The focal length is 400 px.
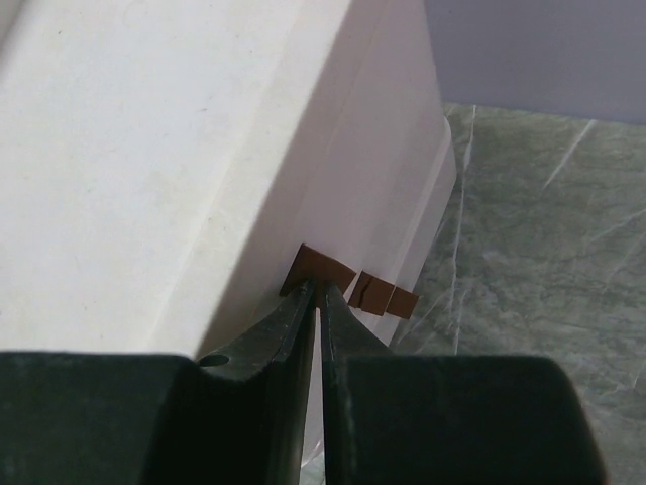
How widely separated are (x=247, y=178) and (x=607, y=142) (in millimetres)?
312

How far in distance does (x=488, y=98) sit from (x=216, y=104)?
283 millimetres

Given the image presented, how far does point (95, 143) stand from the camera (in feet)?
0.49

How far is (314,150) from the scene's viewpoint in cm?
12.5

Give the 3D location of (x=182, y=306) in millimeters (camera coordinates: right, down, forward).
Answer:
(-44, 20, 117)

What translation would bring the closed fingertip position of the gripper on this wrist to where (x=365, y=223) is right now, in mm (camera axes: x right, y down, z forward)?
(21, -26, 33)

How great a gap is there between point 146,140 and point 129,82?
0.094 feet

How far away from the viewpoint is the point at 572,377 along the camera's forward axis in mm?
284

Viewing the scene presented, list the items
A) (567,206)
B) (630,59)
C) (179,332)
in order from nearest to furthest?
(179,332) → (630,59) → (567,206)

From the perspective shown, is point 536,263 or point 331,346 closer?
point 331,346

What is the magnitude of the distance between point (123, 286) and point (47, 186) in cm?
6.1

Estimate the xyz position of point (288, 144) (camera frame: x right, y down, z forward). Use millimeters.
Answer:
(-12, -28, 115)

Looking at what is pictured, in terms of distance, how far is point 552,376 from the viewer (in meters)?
0.03

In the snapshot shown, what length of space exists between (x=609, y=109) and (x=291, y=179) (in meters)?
0.30

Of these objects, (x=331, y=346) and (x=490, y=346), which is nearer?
(x=331, y=346)

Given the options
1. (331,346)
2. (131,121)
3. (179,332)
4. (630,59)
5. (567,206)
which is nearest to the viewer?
(331,346)

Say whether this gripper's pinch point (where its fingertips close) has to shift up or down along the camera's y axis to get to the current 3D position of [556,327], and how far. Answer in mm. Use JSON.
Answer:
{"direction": "down", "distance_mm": 47}

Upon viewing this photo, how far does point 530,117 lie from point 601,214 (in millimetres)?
98

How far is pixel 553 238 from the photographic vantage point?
307 mm

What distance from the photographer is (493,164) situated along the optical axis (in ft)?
1.10

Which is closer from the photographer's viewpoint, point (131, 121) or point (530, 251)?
point (131, 121)

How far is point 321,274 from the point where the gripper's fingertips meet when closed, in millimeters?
7

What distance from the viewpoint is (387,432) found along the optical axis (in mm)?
30

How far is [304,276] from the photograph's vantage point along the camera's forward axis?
5.72 inches

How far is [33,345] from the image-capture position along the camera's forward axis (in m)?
0.14

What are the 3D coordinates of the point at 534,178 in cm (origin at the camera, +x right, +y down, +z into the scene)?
(16.6, -5.0, 32.1)

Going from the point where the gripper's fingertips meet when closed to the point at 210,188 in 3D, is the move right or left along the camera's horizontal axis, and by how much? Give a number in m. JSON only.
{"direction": "left", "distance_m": 0.033}
